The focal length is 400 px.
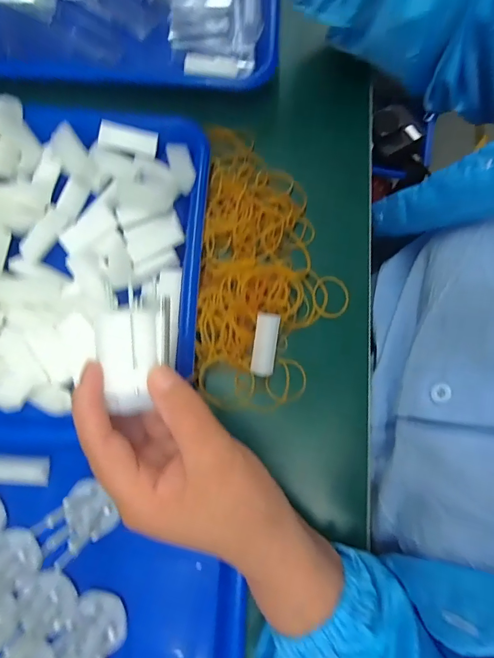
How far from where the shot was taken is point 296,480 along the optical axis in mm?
337

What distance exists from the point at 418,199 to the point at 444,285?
0.237ft

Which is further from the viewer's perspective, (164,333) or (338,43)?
(338,43)

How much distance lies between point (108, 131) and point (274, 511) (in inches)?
11.95

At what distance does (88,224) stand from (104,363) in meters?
0.149

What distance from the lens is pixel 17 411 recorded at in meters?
0.282

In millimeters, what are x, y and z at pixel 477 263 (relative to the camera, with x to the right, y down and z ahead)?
(135, -39, 235)

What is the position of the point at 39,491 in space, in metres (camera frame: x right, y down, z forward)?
(-0.155, 0.121, 0.299)

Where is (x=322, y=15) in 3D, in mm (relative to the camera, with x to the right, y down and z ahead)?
(56, -232, 297)

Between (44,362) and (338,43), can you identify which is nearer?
(44,362)

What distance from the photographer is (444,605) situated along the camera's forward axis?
190 mm

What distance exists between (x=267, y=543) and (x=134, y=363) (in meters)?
0.119

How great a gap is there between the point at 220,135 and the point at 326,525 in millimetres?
336

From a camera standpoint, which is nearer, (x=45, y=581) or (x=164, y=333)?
(x=164, y=333)

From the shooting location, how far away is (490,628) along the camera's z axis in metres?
0.163

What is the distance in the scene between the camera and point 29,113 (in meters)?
0.322

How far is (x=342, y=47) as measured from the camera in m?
0.333

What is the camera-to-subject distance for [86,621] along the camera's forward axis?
0.271 meters

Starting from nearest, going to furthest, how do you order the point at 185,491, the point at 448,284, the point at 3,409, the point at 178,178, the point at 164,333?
the point at 185,491 < the point at 164,333 < the point at 448,284 < the point at 3,409 < the point at 178,178

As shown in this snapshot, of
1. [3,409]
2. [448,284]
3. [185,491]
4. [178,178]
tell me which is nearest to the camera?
[185,491]

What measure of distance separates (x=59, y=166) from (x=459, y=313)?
31.5 centimetres

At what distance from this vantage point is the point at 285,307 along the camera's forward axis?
0.313m

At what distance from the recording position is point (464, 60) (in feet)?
0.993
